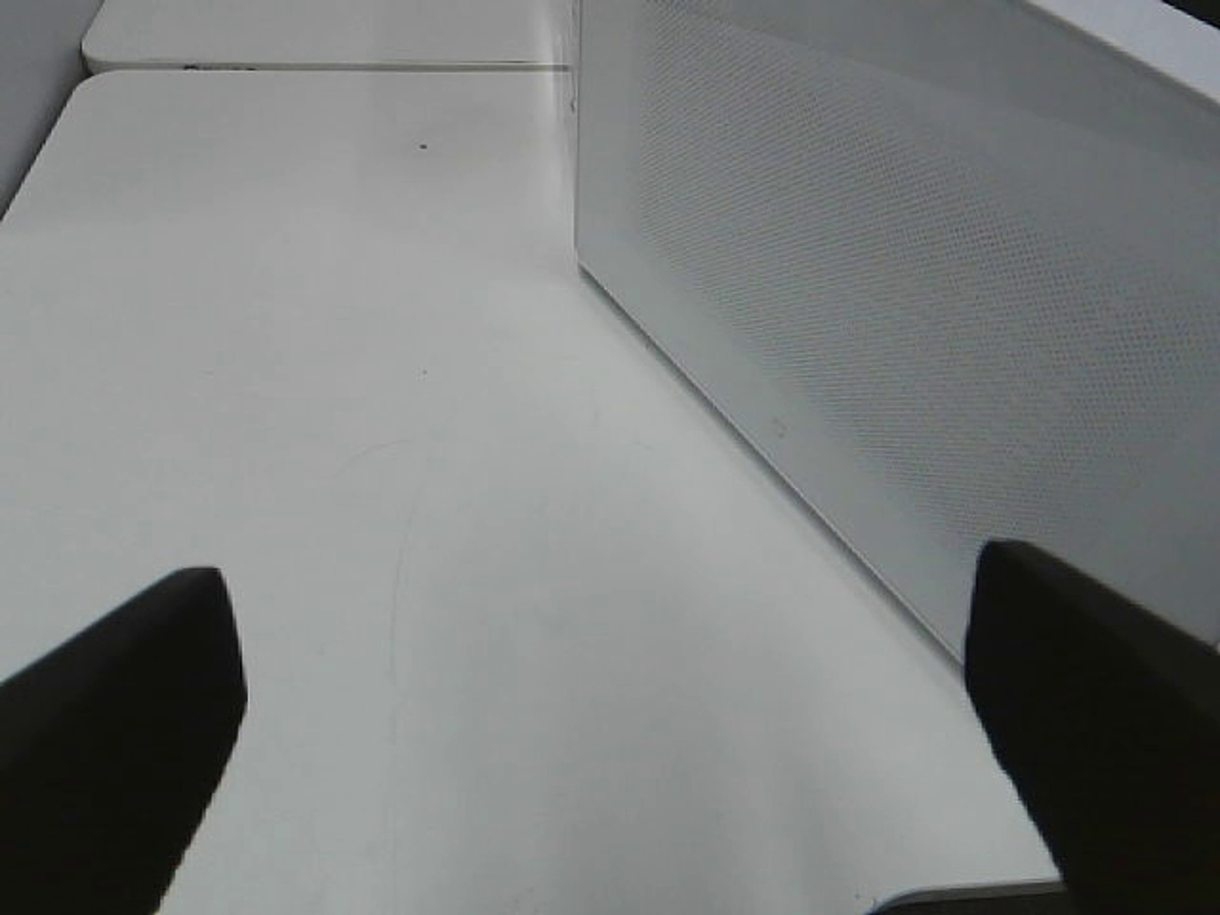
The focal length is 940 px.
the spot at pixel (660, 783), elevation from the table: 0.0 cm.
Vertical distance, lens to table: 37.0 cm.
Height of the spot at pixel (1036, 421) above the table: 14.0 cm.
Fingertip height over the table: 25.8 cm.
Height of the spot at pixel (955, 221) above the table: 18.4 cm.
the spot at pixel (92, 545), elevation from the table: 0.0 cm.
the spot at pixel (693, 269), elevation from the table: 7.6 cm.
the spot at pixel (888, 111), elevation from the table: 20.4 cm.
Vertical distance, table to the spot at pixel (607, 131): 10.9 cm.
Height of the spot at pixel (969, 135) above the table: 21.2 cm.
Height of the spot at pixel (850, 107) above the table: 19.7 cm.
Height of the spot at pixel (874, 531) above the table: 2.7 cm.
